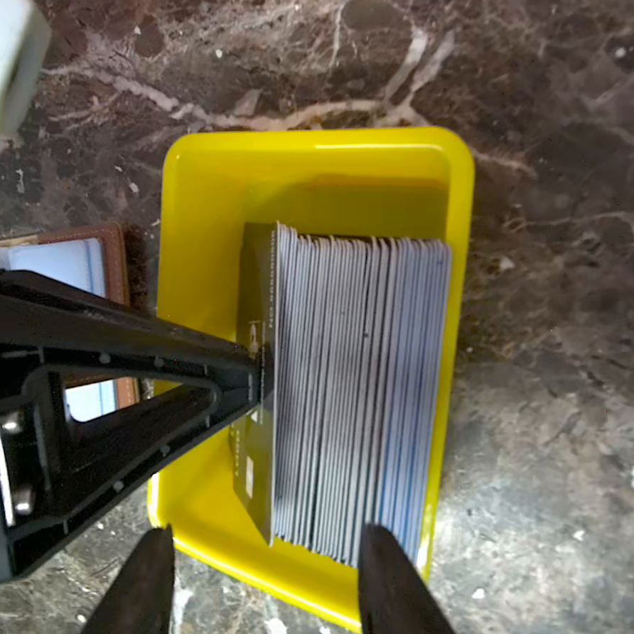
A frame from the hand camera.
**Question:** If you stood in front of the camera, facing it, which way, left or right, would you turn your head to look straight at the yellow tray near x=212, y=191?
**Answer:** right

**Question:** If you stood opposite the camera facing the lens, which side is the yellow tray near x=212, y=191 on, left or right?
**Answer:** right

